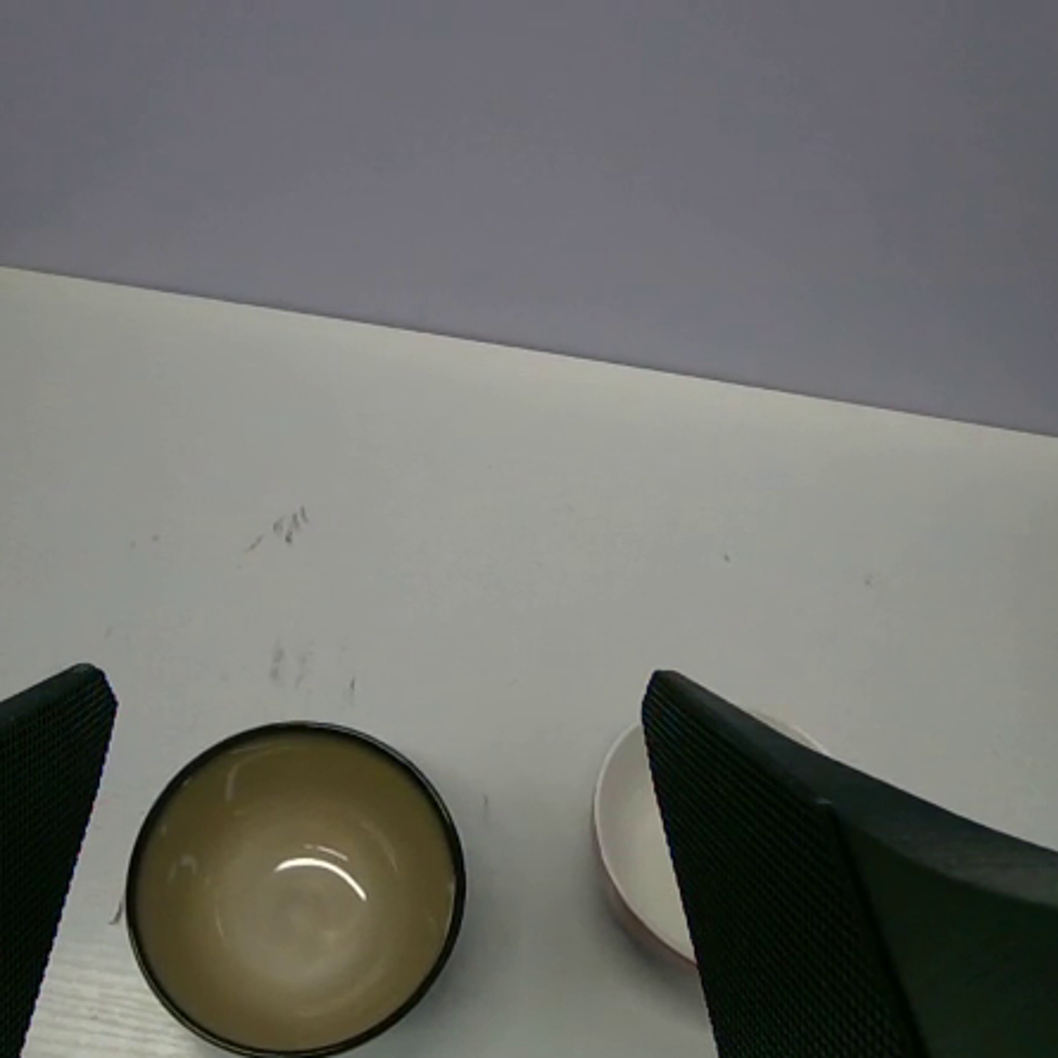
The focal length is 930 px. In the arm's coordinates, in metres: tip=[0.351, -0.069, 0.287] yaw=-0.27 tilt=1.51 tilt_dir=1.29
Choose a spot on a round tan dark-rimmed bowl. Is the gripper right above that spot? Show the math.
Round tan dark-rimmed bowl: pixel (296, 897)
Going straight down, the gripper lands at: (330, 1011)
Gap right in the image ~ -0.017 m
Gap up in the image ~ 0.046 m
Image right, in the arm's axes = (cos(yaw), sin(yaw)) = (cos(-0.27), sin(-0.27)) = (0.964, -0.267)
Image up, in the arm's axes = (-sin(yaw), cos(yaw)) = (0.267, 0.964)
Move = gap right * image right + gap up * image up = -0.017 * (0.964, -0.267) + 0.046 * (0.267, 0.964) = (-0.004, 0.049) m
Goal = tip + move = (0.351, -0.069) + (-0.004, 0.049) = (0.347, -0.020) m
Distance to move = sqrt((-0.004)**2 + 0.049**2) = 0.049 m
Lined up (within 0.02 m)? 0.049 >= 0.02, so no
